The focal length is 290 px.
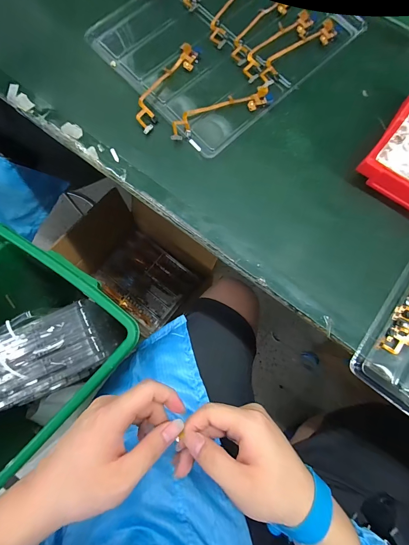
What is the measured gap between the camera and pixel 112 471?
0.711ft

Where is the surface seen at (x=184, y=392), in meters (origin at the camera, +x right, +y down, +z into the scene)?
(-0.029, 0.176, 0.427)

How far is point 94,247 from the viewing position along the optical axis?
2.762ft

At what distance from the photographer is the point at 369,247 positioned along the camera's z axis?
0.318m

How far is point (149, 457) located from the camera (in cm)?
23.2

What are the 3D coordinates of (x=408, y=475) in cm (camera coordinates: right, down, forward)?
(33.2, 33.1, 47.5)

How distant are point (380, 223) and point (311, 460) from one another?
427mm

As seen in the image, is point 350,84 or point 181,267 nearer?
point 350,84

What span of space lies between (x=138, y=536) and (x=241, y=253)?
1.071 feet

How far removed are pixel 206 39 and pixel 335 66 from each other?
16.5cm

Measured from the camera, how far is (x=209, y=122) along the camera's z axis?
1.114 ft

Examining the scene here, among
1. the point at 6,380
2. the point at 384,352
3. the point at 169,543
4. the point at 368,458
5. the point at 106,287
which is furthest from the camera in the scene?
the point at 106,287

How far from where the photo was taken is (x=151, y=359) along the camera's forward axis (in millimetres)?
480

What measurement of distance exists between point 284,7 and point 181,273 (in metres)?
0.655

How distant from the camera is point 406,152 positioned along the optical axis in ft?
1.084

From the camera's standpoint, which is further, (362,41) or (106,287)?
(106,287)

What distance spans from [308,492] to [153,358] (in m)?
0.297

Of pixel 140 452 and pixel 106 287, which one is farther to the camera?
pixel 106 287

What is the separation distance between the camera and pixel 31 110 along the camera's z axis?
1.119 feet

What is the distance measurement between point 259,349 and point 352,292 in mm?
752

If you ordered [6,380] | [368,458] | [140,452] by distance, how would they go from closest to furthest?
1. [140,452]
2. [6,380]
3. [368,458]

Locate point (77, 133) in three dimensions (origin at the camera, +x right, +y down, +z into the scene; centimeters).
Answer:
(-14.5, -15.9, 33.4)

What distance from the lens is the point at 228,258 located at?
0.306 meters
